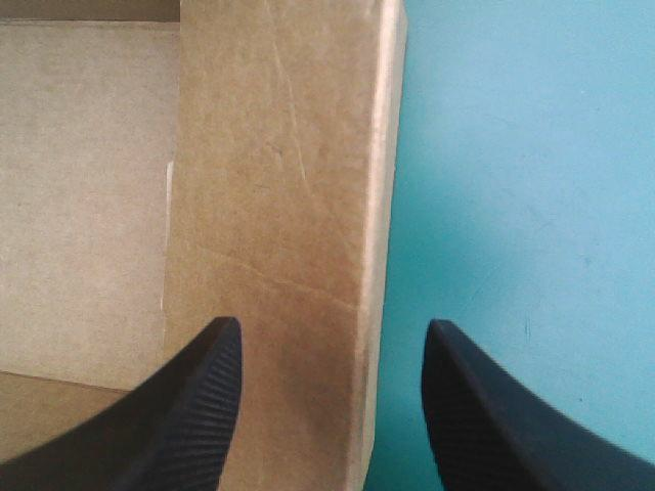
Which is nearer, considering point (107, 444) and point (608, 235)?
point (107, 444)

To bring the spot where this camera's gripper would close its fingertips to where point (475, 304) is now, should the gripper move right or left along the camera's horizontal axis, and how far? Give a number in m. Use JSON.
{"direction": "right", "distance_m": 0.062}

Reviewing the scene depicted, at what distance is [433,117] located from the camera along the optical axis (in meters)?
0.21

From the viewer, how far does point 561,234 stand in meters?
0.21

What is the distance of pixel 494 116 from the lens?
0.21m

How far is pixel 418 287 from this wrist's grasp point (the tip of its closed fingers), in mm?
105

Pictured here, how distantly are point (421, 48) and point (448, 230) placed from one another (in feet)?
0.25

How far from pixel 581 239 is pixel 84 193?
22.2cm

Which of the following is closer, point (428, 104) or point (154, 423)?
point (154, 423)

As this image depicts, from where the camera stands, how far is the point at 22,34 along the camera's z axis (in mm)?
240

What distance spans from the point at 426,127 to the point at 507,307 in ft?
0.27

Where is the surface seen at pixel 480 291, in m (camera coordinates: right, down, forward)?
(0.065, 0.029, 0.215)

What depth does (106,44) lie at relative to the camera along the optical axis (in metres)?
0.23

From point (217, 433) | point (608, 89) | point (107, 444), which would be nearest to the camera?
point (107, 444)

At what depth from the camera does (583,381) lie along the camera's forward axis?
0.690ft

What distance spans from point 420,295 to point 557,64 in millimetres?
108

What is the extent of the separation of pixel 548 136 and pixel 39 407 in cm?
25.1

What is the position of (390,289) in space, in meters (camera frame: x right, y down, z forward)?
(0.028, 0.030, 0.222)

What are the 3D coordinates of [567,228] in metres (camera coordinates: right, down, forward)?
(0.098, 0.003, 0.206)

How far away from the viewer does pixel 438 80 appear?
8.28 inches

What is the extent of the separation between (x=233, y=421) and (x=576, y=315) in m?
0.15

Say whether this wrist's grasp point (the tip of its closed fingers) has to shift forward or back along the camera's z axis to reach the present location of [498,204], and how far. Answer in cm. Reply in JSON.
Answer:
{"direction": "forward", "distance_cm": 8.8}

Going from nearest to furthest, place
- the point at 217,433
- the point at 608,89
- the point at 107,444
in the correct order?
1. the point at 107,444
2. the point at 217,433
3. the point at 608,89

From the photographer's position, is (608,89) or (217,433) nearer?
(217,433)

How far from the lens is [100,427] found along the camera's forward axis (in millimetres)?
74

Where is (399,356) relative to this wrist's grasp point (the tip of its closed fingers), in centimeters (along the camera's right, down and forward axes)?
(3.1, 2.7, 10.2)

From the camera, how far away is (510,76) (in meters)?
0.20
